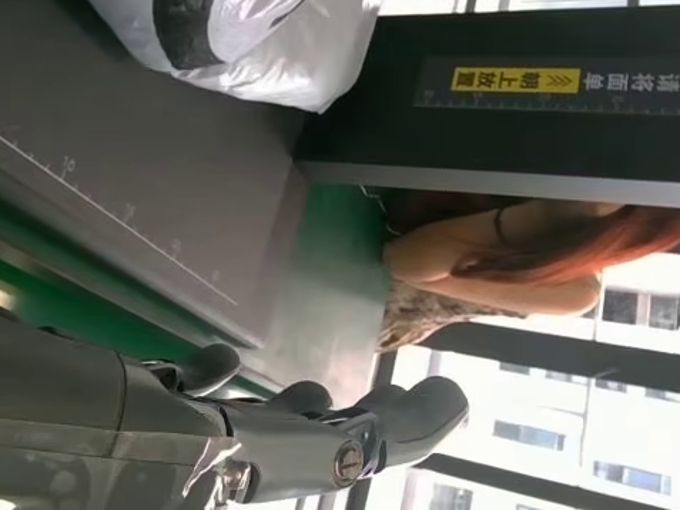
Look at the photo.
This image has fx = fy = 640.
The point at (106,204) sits 27cm from the camera.
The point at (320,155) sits 42cm from the camera.
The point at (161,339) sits 38cm from the camera.
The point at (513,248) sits 59cm from the camera.
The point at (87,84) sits 25cm from the camera.
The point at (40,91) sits 23cm from the camera.
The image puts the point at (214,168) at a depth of 34cm.
